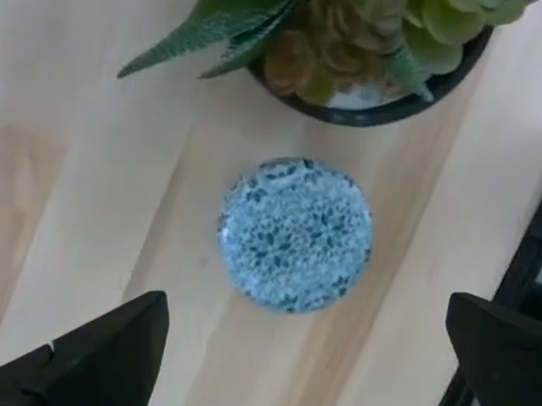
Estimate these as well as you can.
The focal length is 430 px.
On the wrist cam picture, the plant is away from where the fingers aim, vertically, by 6.6 cm up.
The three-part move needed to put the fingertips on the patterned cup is 0.1 cm left, 0.1 cm up and 5.6 cm forward.
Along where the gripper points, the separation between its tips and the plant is 3.7 cm.
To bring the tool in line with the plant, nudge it right.
